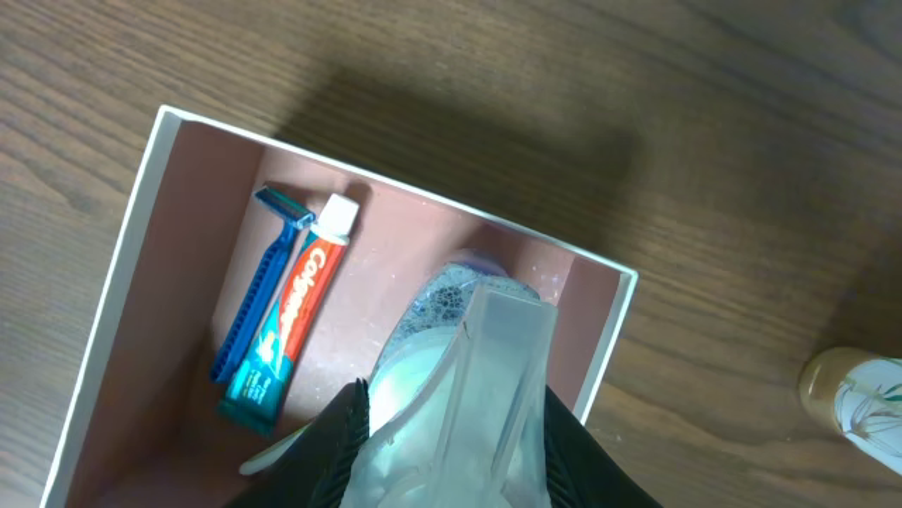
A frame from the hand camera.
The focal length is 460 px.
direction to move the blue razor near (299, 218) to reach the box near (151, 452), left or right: left
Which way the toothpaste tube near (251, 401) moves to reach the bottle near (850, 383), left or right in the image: right.
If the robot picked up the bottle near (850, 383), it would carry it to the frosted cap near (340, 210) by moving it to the left in the frame.
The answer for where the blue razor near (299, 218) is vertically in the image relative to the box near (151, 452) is up.
